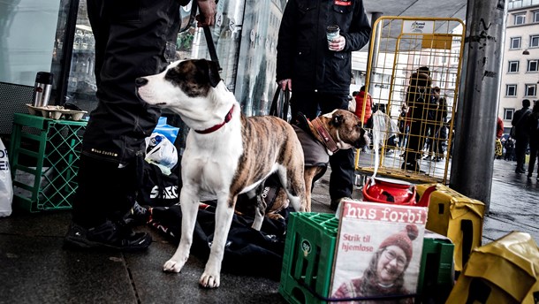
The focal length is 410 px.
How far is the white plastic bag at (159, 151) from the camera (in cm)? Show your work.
Edges: (146, 138), (177, 162)
Real size ≈ 33.1 cm
Size in pixels = √((177 - 146)² + (162 - 138)²) = 39 px
Depth = focal length × real size / size in pixels = 410 × 33.1 / 39 = 348.0 cm
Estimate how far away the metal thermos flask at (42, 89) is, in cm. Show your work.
Edges: (45, 71), (39, 106)
Real size ≈ 24.8 cm
Size in pixels = √((45 - 39)² + (106 - 71)²) = 36 px
Depth = focal length × real size / size in pixels = 410 × 24.8 / 36 = 282.4 cm
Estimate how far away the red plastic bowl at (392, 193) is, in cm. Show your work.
Edges: (362, 188), (416, 193)
Real size ≈ 28.6 cm
Size in pixels = √((416 - 362)² + (193 - 188)²) = 54 px
Depth = focal length × real size / size in pixels = 410 × 28.6 / 54 = 217.1 cm
